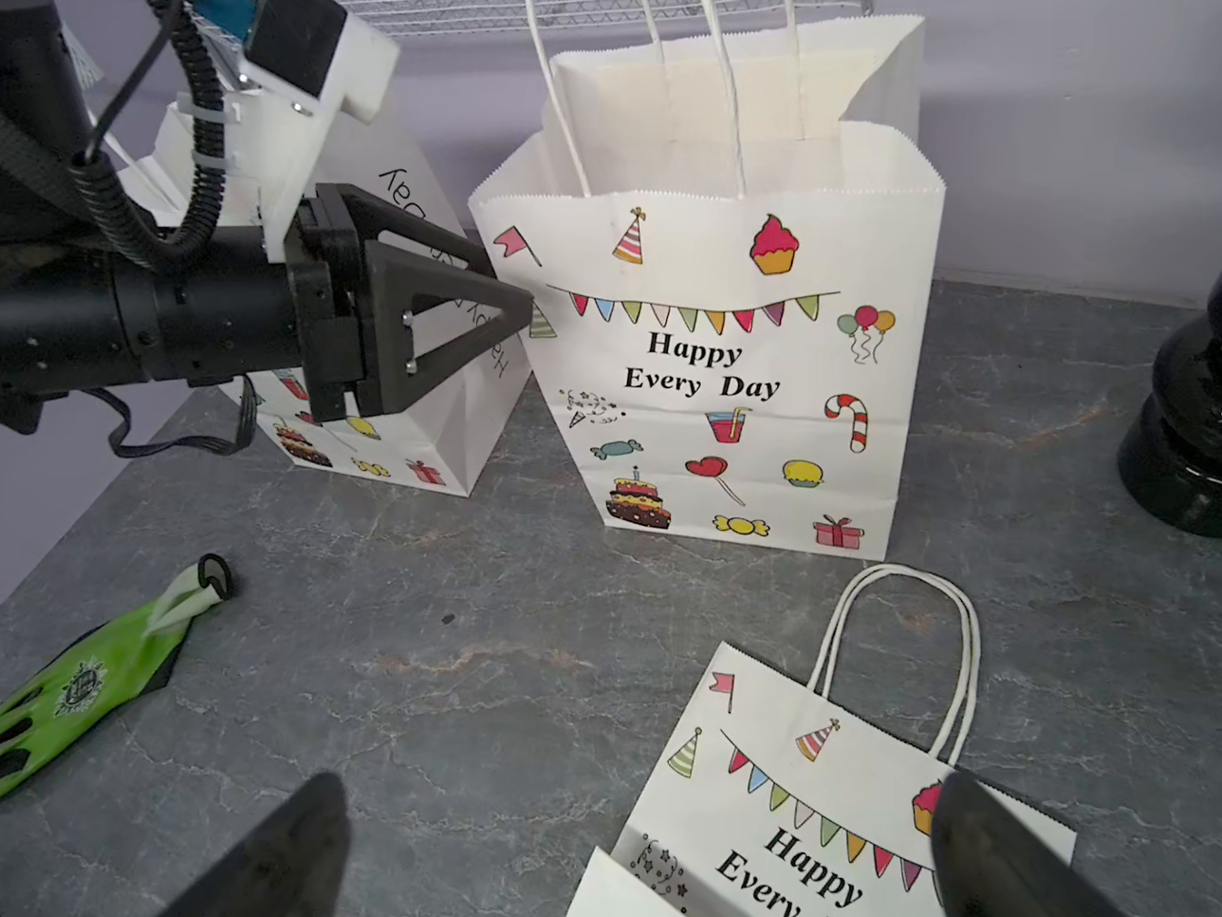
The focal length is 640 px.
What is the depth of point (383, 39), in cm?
21.7
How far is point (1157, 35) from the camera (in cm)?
39.1
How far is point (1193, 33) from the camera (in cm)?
38.4
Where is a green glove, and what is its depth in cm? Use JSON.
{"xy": [112, 667], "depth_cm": 52.1}
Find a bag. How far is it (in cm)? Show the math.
Position in the image: (713, 209)
Edge pixels: (477, 189), (933, 257)
Size in the image = sqrt((933 - 477)^2 + (257 - 189)^2) = 461 px
Real size: about 20.0 cm
Distance from the camera = focal length * real size / size in the image = 640 * 20.0 / 461 = 27.8 cm
